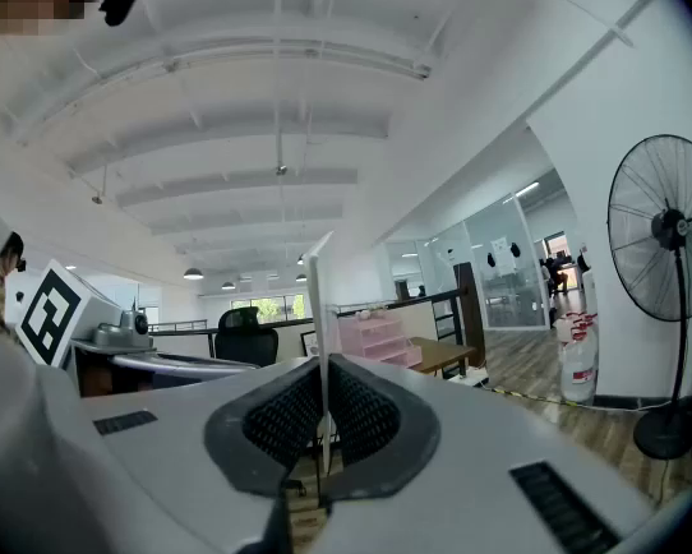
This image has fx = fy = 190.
- Which is further off, pixel <405, 341> or pixel <373, 106>? Tell me briefly.
- Pixel <373, 106>.
- What depth would a depth sensor at the camera report for pixel <374, 170>? Tell me briefly.
- Somewhere near 3.15 m.
- Can you tell how far pixel <388, 123> is from the camera? Tell me briefly.
- Roughly 2.46 m from the viewpoint.
